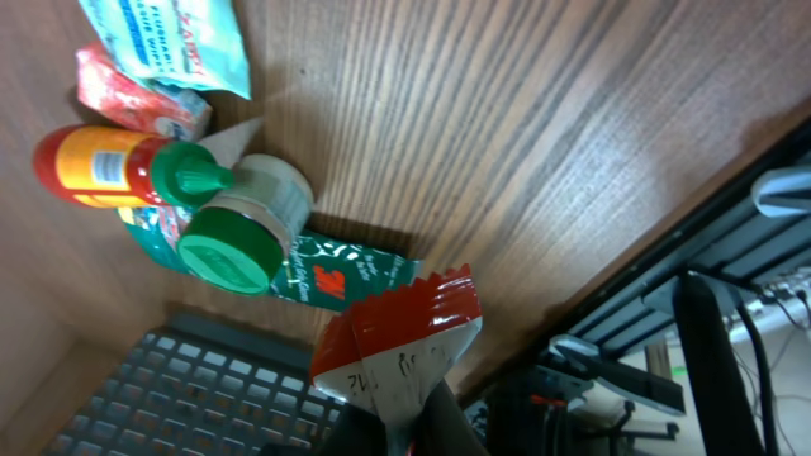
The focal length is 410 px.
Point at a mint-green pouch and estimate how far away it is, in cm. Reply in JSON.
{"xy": [172, 38], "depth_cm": 21.3}
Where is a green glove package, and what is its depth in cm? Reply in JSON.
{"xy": [336, 271], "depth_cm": 36.6}
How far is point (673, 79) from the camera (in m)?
0.196
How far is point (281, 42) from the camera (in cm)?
23.1
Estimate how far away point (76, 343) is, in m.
0.852
